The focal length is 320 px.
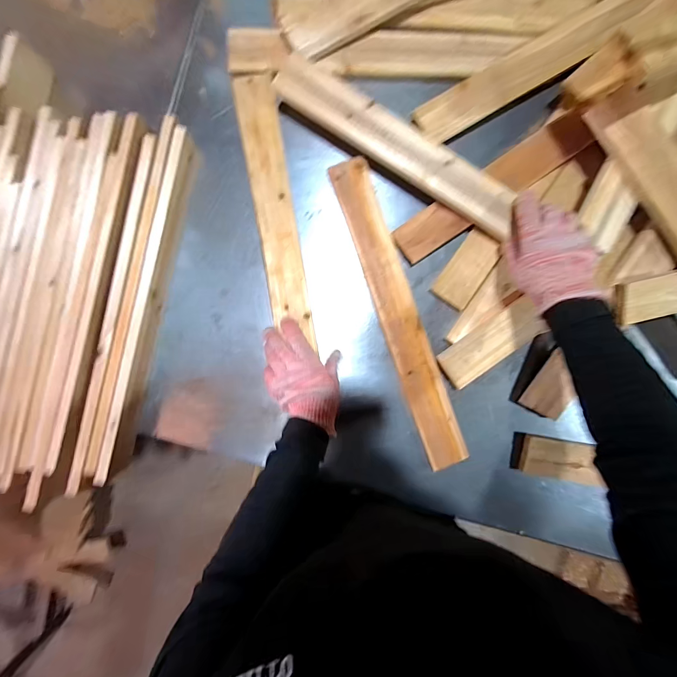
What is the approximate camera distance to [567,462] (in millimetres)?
476

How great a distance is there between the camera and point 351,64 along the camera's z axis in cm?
47.4

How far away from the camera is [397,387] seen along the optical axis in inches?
19.41

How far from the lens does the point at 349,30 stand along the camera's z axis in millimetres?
457

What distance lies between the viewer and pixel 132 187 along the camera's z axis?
434mm

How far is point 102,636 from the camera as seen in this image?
4.332 ft

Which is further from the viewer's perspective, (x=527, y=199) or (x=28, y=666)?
(x=28, y=666)

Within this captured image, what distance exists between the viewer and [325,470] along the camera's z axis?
473 mm

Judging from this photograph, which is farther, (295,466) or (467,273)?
(467,273)

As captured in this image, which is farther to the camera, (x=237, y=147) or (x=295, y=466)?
(x=237, y=147)

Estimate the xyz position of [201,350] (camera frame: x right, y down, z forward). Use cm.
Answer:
(-21.1, 1.9, 49.0)

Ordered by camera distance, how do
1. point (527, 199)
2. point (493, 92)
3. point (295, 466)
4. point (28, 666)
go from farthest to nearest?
point (28, 666), point (493, 92), point (527, 199), point (295, 466)

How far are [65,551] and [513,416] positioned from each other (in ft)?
4.961

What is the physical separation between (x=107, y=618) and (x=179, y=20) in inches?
77.36

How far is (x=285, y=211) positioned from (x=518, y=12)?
1.509ft

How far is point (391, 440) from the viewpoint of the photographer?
49.2 cm

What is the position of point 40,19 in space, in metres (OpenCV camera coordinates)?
(-0.446, -0.477, 0.473)

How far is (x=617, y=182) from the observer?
0.435 meters

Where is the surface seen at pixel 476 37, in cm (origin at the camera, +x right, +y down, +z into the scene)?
(20.7, -45.0, 47.3)

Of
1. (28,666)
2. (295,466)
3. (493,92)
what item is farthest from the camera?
(28,666)

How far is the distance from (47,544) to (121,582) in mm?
353

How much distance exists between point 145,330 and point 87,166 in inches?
9.15

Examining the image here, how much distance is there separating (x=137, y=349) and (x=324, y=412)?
276mm
